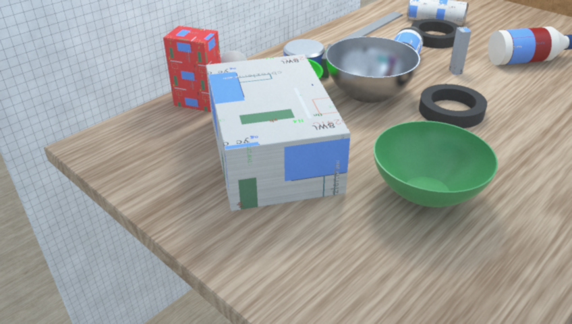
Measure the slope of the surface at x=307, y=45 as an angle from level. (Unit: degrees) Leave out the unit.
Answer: 0
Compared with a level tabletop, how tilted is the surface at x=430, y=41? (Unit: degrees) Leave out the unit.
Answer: 90
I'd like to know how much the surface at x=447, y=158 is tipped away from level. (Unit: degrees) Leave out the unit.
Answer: 47
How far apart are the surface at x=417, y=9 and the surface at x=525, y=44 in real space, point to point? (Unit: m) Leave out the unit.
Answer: 0.29
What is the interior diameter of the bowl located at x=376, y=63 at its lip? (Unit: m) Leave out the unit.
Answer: 0.16
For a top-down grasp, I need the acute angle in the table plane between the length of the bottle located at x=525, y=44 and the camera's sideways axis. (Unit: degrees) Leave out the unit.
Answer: 9
